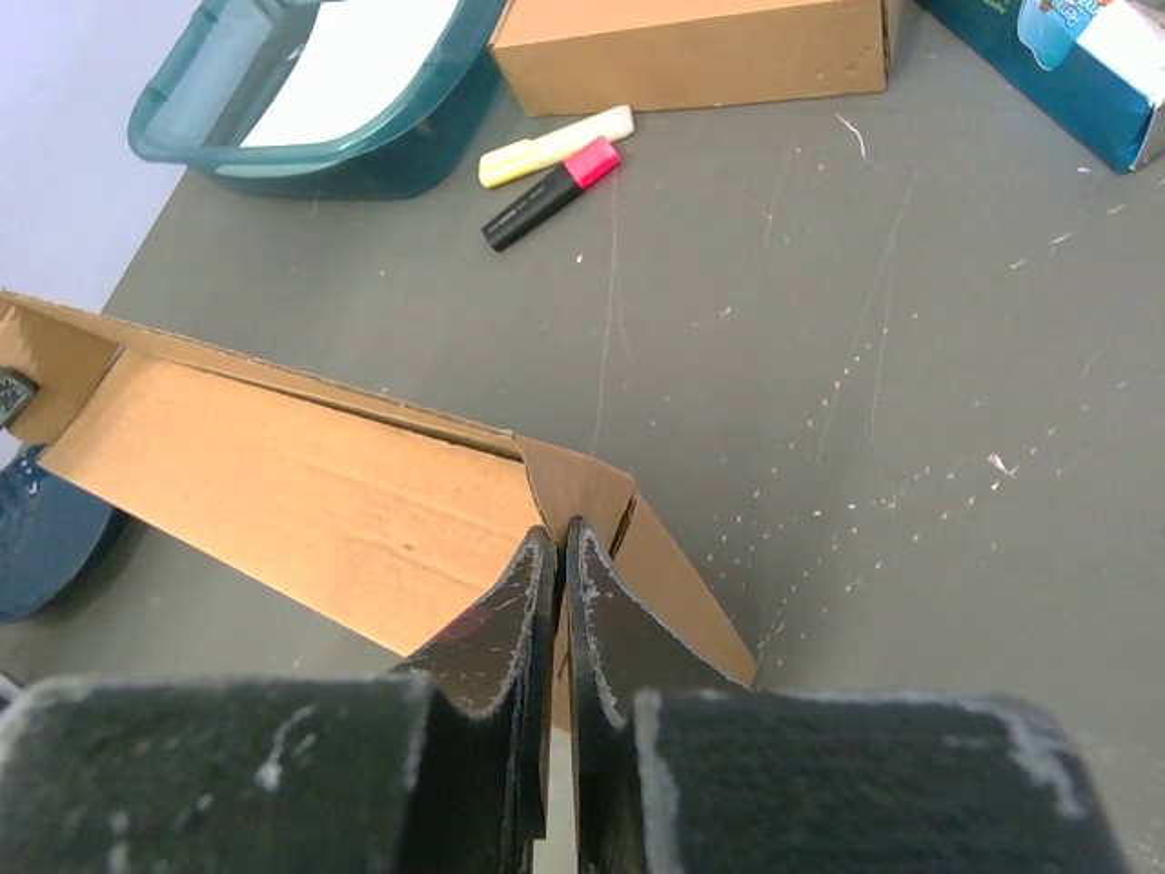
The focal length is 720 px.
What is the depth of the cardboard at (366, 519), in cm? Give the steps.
True span ~ 6.3 cm
Edges: (337, 620), (400, 404)
Span in pixels = sqrt((400 - 337)**2 + (620 - 404)**2) = 225 px
Distance from the camera = focal length * true span / span in pixels = 720 * 6.3 / 225 = 20.2 cm
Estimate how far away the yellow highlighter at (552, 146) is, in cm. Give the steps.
True span ~ 11.7 cm
Edges: (479, 174), (632, 116)
Span in pixels = sqrt((632 - 479)**2 + (174 - 116)**2) = 164 px
Distance from the camera = focal length * true span / span in pixels = 720 * 11.7 / 164 = 51.4 cm
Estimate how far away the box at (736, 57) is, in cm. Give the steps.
True span ~ 25.9 cm
Edges: (496, 57), (889, 57)
Span in pixels = 889 - 496 = 393 px
Distance from the camera = focal length * true span / span in pixels = 720 * 25.9 / 393 = 47.5 cm
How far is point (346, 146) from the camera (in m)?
0.480
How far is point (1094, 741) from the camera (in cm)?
26.6
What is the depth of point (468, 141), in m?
0.555
